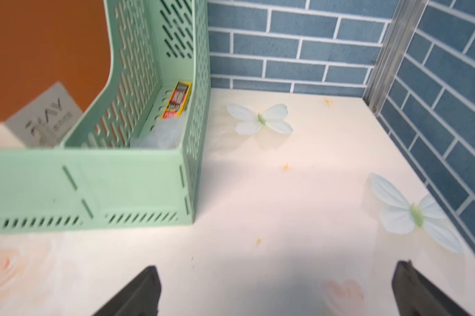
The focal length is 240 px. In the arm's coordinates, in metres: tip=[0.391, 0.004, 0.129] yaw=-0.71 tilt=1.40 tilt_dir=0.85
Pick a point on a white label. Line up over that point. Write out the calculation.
White label: at (44, 120)
Spot straight below the gripper: below the picture
Gap right in the picture ≈ -0.184 m
Gap up in the picture ≈ 0.112 m
Picture right, in the arm's axes = (cos(yaw), sin(yaw)) = (cos(-0.71), sin(-0.71)) = (0.758, -0.652)
Picture up, in the arm's axes = (-sin(yaw), cos(yaw)) = (0.652, 0.758)
Move = gap right · picture right + gap up · picture up = -0.184 · (0.758, -0.652) + 0.112 · (0.652, 0.758) = (-0.066, 0.205) m
Goal = tip + move = (0.391, 0.004) + (-0.066, 0.205) = (0.325, 0.209) m
Distance to move = √((-0.066)² + 0.205²) = 0.215 m
Lined up already (within 0.02 m)? 0.215 ≥ 0.02, so no
